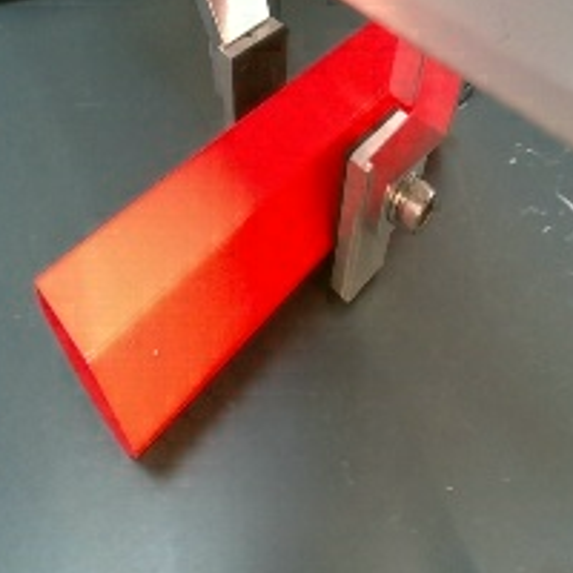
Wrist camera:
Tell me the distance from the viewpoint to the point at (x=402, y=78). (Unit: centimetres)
About 11.7 cm

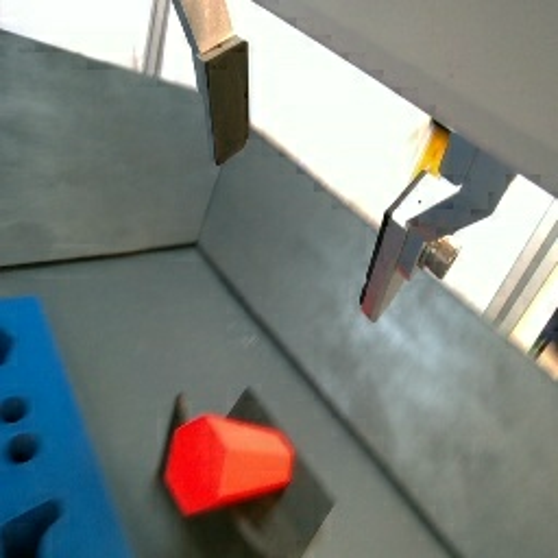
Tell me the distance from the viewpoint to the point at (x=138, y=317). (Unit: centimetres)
About 41.8 cm

